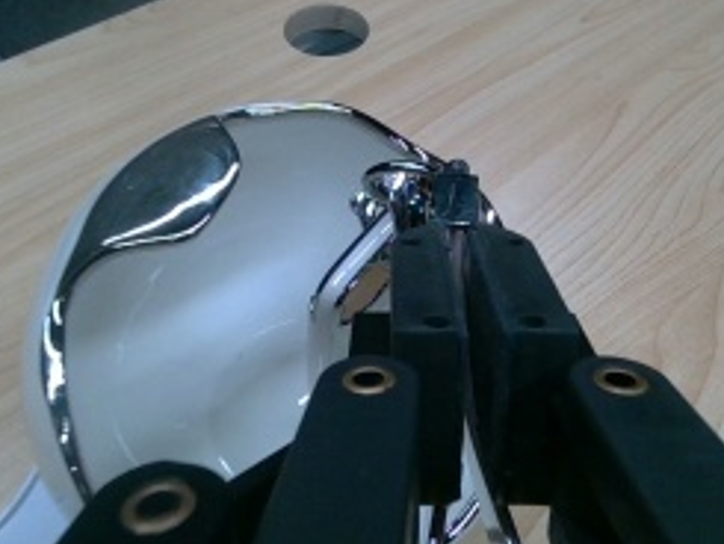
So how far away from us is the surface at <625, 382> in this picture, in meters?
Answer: 0.073 metres
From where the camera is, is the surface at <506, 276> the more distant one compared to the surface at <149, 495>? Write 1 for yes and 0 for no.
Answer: 1
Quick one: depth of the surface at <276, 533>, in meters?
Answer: 0.054 metres
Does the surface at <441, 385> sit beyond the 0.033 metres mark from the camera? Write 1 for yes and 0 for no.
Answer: 1
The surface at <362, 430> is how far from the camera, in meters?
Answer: 0.066 metres
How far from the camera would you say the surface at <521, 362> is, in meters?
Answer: 0.079 metres
